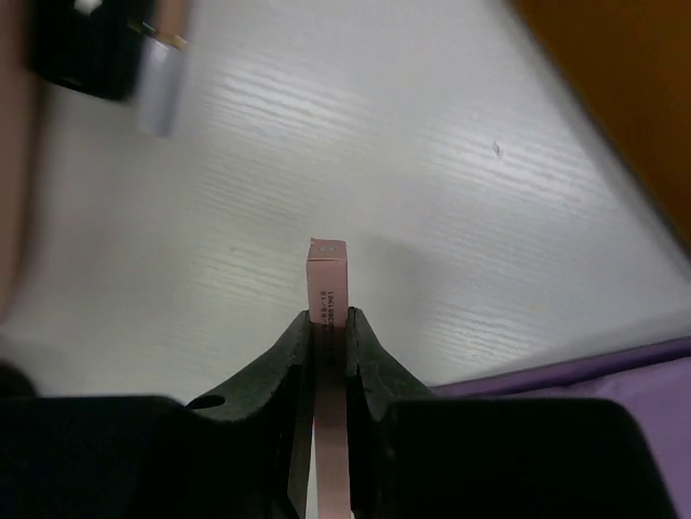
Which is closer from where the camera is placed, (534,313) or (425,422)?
(425,422)

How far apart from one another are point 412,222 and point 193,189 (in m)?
0.10

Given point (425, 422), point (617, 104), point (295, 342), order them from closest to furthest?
point (425, 422), point (295, 342), point (617, 104)

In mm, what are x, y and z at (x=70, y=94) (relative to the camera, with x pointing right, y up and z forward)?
(-121, 73, 184)

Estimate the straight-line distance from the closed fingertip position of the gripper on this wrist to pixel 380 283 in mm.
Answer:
51

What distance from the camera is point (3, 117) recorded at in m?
0.18

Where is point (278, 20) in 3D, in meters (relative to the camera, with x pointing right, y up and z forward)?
(-0.028, 0.098, 0.171)

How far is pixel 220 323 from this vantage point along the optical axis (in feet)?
0.68

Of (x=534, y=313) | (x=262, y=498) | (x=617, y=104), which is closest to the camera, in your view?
(x=262, y=498)

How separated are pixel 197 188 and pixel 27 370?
137 mm

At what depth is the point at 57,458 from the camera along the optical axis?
31mm

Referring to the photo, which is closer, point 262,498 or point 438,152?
point 262,498

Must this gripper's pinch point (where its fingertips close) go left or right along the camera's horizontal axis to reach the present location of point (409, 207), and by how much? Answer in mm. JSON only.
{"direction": "right", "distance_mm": 32}

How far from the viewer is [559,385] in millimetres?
193

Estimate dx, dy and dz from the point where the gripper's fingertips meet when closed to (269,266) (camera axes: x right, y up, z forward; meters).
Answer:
(-0.031, 0.017, 0.048)

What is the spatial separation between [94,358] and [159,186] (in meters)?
0.10

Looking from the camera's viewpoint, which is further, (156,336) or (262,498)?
(156,336)

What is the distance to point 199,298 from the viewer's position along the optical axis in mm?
204

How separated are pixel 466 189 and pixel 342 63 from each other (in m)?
0.07

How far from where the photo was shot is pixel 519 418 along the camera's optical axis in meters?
0.03

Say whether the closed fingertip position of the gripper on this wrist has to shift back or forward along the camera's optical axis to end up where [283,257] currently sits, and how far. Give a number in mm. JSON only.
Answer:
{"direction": "forward", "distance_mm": 47}

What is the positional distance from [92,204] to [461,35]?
178 mm

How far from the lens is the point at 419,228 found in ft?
0.62

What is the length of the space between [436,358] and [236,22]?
0.17 m

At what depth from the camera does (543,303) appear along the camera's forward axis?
0.19 metres

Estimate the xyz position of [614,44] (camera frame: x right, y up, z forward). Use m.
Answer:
(0.090, 0.074, 0.143)

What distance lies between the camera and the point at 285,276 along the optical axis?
7.79 inches
